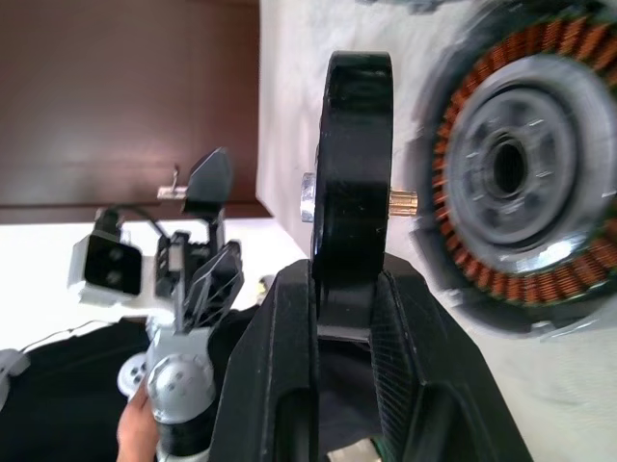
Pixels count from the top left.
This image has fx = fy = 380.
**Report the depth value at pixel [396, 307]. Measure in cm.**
7.1 cm

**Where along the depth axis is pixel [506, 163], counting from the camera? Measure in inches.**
5.1 in

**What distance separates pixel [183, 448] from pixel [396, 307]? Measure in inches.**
11.9 in

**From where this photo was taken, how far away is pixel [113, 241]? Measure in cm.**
26.5 cm

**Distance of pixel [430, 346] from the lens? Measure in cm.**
6.5 cm

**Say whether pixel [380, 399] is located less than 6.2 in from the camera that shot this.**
yes

